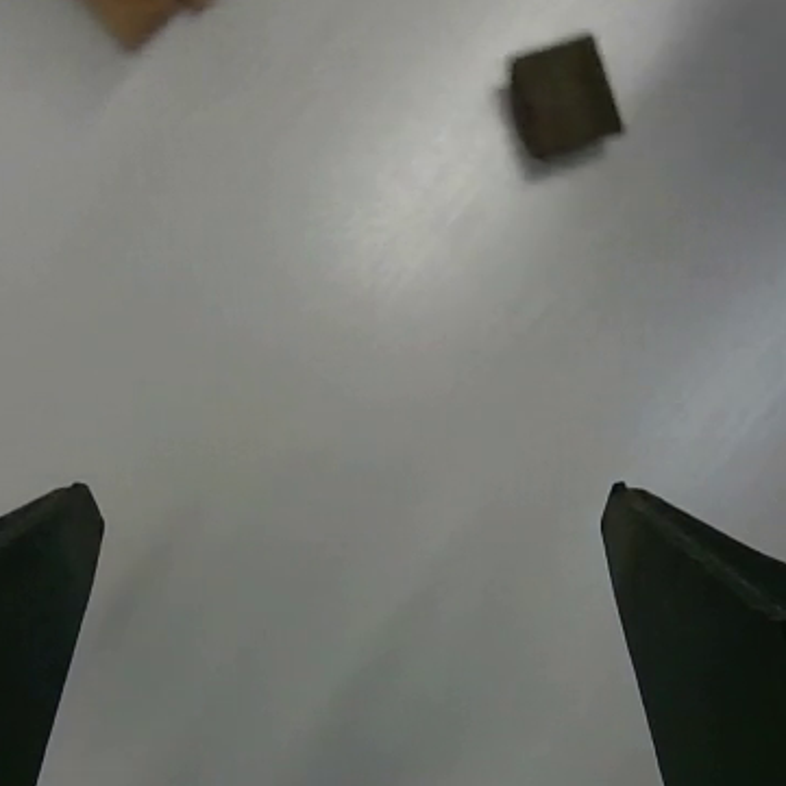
### How far should the jaws open to grab the dark block near (562, 96) in millimetres? Answer in JSON.
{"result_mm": 32}

### Give me the depth of the dark block near (562, 96). In millimetres, please. Answer in JSON.
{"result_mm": 280}

